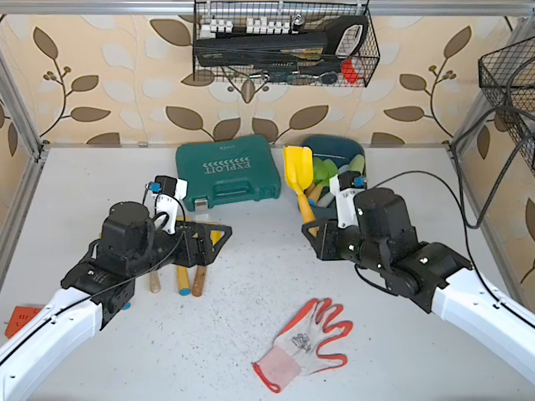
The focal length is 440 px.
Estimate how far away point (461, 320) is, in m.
0.530
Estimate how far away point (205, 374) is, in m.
0.853
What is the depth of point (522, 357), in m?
0.472
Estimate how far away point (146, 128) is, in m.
1.230
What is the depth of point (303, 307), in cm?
92.9
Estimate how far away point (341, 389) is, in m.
0.834
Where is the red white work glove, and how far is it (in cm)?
(294, 354), 86.1 cm
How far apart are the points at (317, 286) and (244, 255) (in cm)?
17.4
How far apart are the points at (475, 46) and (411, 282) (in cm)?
71.7
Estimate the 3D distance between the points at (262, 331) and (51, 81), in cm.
78.1
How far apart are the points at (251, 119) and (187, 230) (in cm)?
57.9
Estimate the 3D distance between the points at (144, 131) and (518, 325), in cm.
97.8
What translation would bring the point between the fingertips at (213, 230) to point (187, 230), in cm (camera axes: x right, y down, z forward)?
-3.9, -1.0, -9.9
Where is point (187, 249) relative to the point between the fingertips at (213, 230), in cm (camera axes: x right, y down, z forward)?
-3.9, 2.0, -10.1
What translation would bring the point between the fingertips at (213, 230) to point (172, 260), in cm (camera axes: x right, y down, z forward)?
-6.4, 3.9, -8.7
